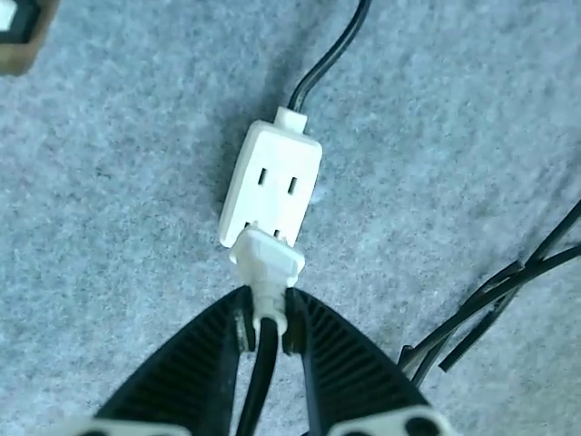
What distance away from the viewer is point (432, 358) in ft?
0.705

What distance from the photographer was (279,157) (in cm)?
15.0

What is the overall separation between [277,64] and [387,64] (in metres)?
0.044

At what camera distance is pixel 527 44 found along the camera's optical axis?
0.556 feet

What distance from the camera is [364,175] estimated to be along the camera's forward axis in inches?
7.01

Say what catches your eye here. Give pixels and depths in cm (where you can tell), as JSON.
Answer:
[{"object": "white outlet socket", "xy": [273, 182], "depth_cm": 15.3}, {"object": "plug", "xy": [268, 263]}]

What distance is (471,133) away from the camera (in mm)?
180

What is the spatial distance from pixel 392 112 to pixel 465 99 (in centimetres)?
3.2

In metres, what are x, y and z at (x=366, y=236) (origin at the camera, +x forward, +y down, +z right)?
(0.190, 0.008, 0.031)

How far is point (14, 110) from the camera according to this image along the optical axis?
0.143 metres

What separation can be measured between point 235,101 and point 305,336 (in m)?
0.094

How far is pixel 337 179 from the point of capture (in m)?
0.176

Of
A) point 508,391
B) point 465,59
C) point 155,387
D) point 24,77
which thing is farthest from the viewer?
point 508,391

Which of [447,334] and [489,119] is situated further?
[447,334]

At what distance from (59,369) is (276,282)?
127 mm

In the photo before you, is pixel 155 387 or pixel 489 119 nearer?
pixel 155 387

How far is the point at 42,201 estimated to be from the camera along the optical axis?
157mm

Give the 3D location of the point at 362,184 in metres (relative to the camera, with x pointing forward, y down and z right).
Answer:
(0.179, -0.015, 0.028)
